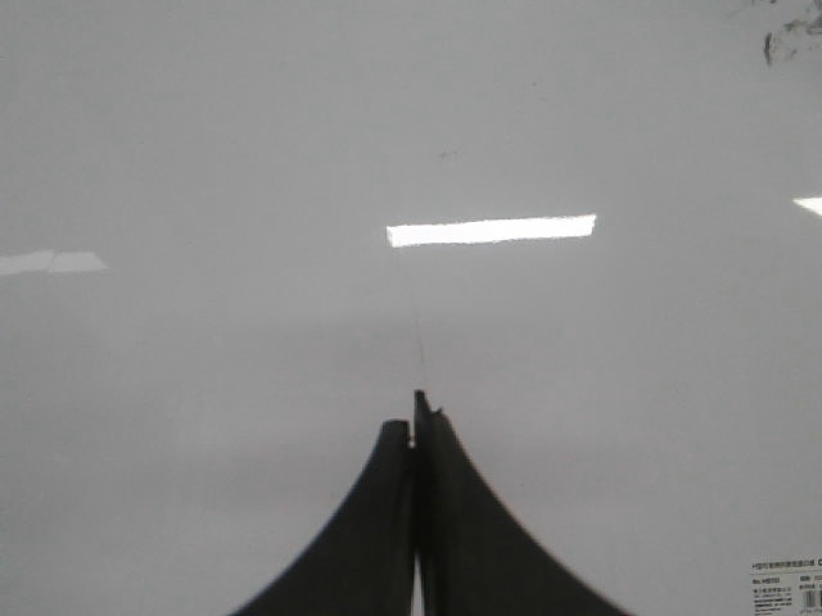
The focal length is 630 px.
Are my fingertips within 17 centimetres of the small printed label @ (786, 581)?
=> no
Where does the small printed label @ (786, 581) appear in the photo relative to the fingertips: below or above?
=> below
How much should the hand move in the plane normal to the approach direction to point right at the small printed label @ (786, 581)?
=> 18.4 centimetres to the right / 17.3 centimetres down
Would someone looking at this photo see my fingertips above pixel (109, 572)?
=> yes
